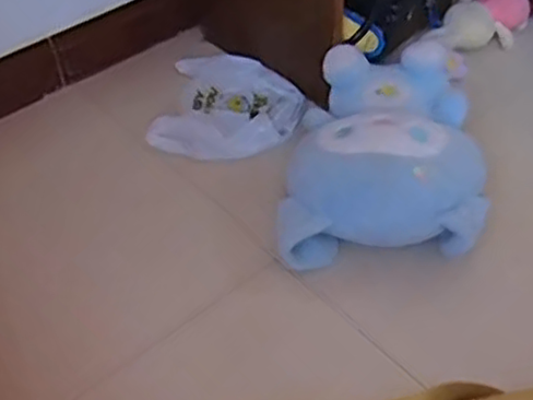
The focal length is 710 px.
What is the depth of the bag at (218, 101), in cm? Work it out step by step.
Edges: (151, 124), (300, 123)
Physical size ~ 30.3 cm
Size in the image = sqrt((300 - 151)**2 + (124 - 123)**2) = 149 px
Distance from the camera = focal length * physical size / size in the image = 710 * 30.3 / 149 = 144.4 cm
